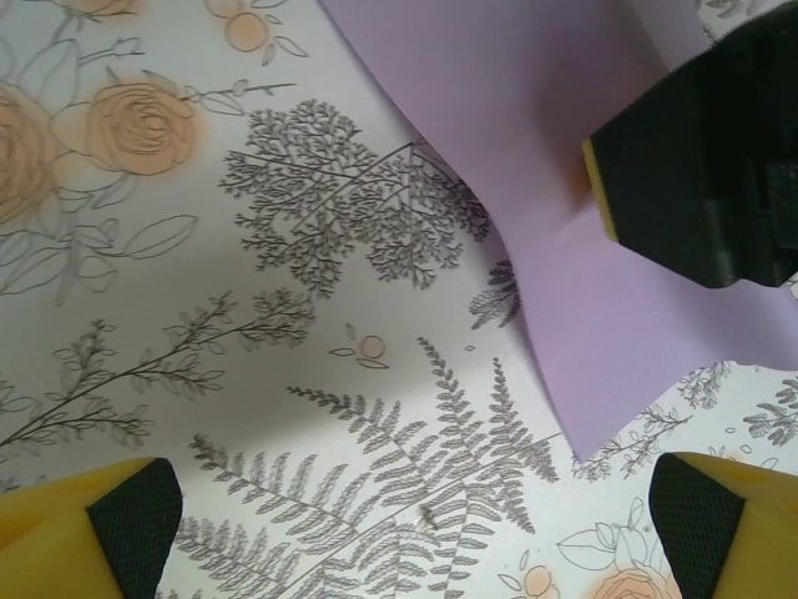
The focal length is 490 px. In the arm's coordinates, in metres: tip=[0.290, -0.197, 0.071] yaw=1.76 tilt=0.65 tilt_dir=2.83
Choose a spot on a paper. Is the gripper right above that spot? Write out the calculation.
Paper: at (505, 84)
Spot straight below the gripper: (347, 433)
Offset right in the image ≈ 0.056 m
Offset up in the image ≈ 0.119 m
Image right, in the arm's axes = (cos(yaw), sin(yaw)) = (cos(1.76), sin(1.76)) = (-0.188, 0.982)
Image up, in the arm's axes = (-sin(yaw), cos(yaw)) = (-0.982, -0.188)
Move = offset right × image right + offset up × image up = 0.056 × (-0.188, 0.982) + 0.119 × (-0.982, -0.188) = (-0.127, 0.033) m
Target = tip + move = (0.290, -0.197) + (-0.127, 0.033) = (0.163, -0.164) m
Length of the move = √((-0.127)² + 0.033²) = 0.131 m
Lined up (within 0.02 m)? 0.131 ≥ 0.02, so no
